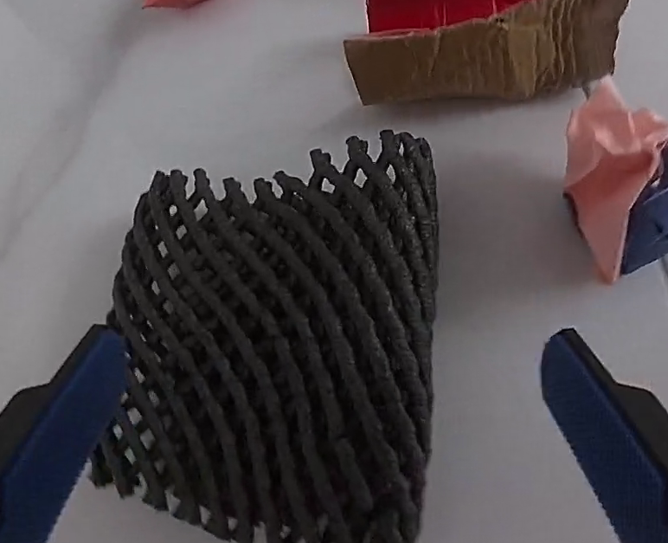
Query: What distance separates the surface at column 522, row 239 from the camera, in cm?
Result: Depth: 17.2 cm.
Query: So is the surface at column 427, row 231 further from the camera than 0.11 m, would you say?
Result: yes
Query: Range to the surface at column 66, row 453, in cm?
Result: 8.4 cm, roughly.
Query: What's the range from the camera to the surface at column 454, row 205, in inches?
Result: Its depth is about 7.2 in.
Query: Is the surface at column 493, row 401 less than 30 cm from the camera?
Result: yes
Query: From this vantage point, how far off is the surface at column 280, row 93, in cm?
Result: Roughly 21.7 cm.
